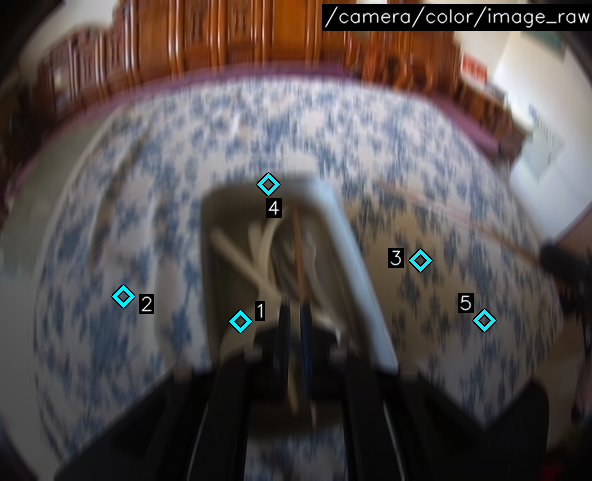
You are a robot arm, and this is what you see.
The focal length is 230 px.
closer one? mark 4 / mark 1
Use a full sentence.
In this photo, of mark 4 and mark 1, the one closer to the camera is mark 1.
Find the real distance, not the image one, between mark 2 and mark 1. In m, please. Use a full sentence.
The vector from mark 2 to mark 1 has a length of 0.136 metres.
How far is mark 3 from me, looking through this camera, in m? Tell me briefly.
The camera sees mark 3 at a depth of 0.238 metres.
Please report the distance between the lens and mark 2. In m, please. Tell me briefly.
Mark 2 lies at roughly 0.184 metres from the camera.
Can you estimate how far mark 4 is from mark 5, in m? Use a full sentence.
Measured point to point, mark 5 and mark 4 are 0.306 metres apart.
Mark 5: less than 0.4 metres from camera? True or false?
True.
